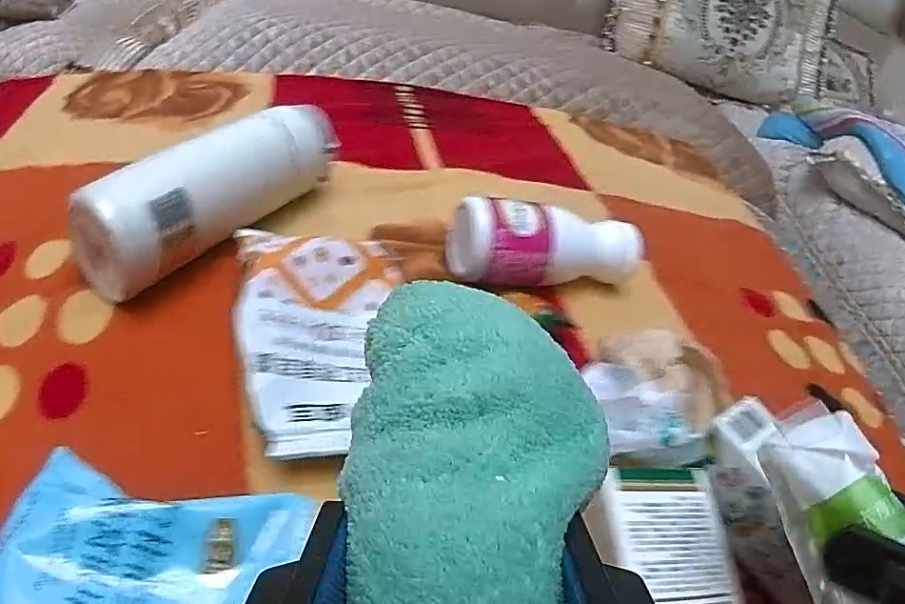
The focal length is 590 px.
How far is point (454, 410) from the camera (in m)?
0.11
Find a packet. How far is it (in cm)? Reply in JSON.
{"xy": [100, 573], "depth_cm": 15.7}
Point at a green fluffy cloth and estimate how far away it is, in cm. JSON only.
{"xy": [475, 456], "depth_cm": 10.6}
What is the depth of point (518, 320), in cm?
12.6
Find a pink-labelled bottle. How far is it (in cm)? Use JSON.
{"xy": [501, 241], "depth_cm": 30.4}
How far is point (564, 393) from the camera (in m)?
0.12
